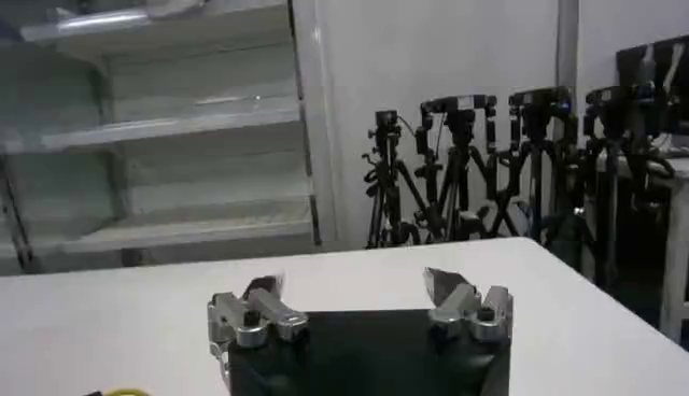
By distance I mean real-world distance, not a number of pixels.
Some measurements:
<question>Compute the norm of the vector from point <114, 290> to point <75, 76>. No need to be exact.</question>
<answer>The distance from point <114, 290> to point <75, 76> is 47 inches.</answer>
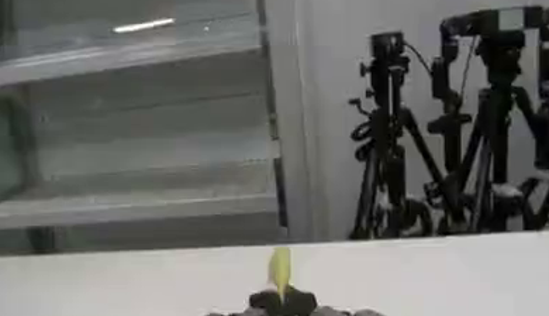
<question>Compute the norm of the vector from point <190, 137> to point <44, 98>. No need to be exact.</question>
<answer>The distance from point <190, 137> to point <44, 98> is 20 inches.</answer>
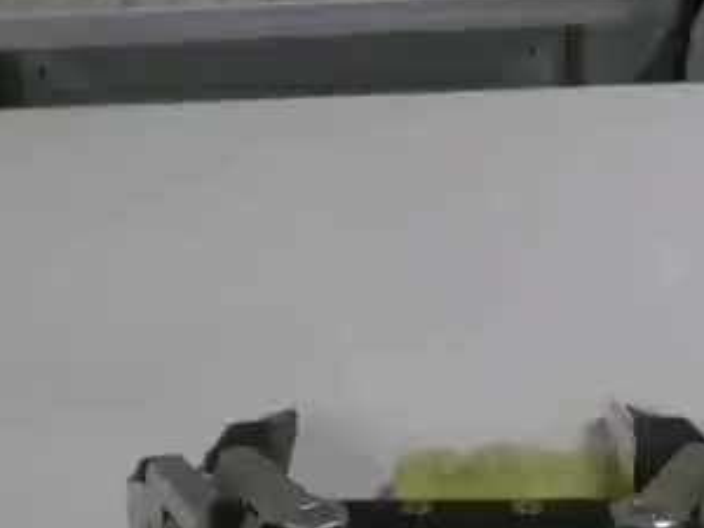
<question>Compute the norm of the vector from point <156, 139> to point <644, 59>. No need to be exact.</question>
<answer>The distance from point <156, 139> to point <644, 59> is 25 inches.</answer>
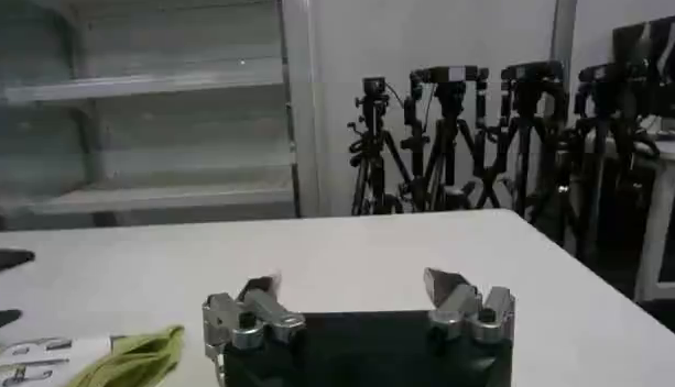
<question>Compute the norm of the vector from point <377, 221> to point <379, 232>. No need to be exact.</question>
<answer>The distance from point <377, 221> to point <379, 232> is 2 inches.</answer>
